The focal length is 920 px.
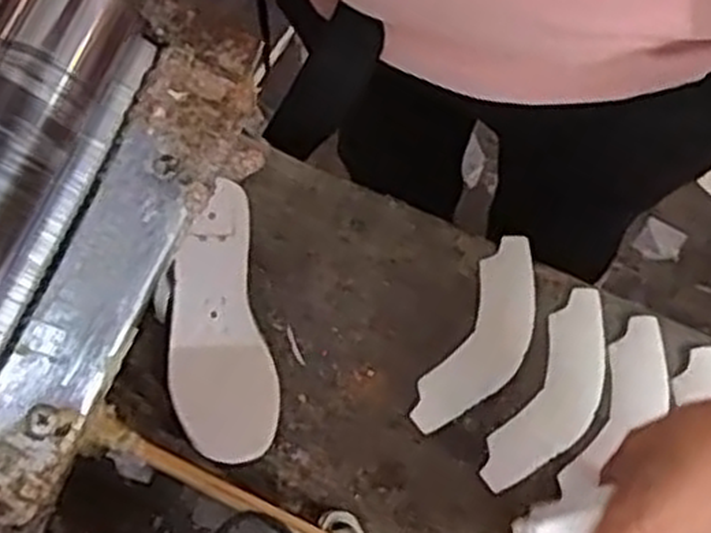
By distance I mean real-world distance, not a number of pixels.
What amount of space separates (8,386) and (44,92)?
9.1cm

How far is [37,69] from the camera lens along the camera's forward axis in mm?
271

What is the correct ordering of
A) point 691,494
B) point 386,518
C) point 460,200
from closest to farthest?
1. point 691,494
2. point 386,518
3. point 460,200

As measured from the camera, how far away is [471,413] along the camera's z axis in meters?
0.493

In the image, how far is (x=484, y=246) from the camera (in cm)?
51.3

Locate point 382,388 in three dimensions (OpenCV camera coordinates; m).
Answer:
(0.014, 0.066, 0.495)

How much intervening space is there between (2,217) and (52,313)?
39 mm

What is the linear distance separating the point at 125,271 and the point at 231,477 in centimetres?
20.5

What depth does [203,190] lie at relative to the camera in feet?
1.020

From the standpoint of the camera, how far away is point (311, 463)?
1.603ft

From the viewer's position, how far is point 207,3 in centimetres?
133.2

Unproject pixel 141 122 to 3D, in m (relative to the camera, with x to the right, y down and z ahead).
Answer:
(-0.071, -0.048, 0.307)

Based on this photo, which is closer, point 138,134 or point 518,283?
point 138,134

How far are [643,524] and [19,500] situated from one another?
238mm

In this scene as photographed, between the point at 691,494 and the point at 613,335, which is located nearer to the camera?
the point at 691,494

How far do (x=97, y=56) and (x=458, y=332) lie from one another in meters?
0.279

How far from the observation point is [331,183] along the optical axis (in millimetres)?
525

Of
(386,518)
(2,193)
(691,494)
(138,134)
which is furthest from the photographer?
(386,518)

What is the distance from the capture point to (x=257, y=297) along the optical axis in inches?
20.02

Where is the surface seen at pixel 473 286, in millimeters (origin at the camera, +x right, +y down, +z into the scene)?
(66, 11, 509)

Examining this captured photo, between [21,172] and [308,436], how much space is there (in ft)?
0.861

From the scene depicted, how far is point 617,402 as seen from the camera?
489 mm

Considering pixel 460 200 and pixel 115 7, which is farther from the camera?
pixel 460 200
